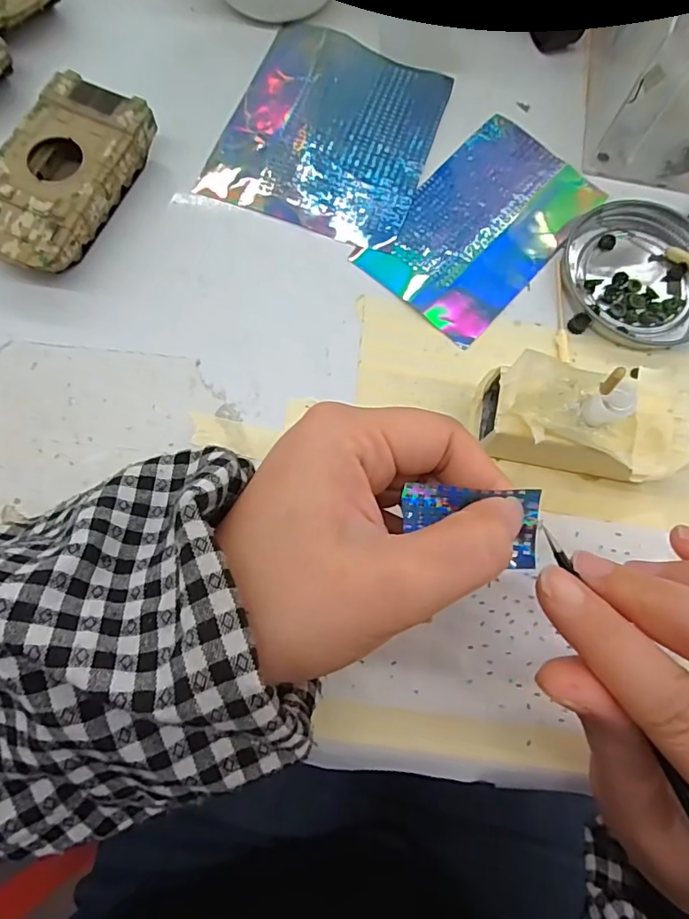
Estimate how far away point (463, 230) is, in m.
0.260
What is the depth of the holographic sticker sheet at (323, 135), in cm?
27.6
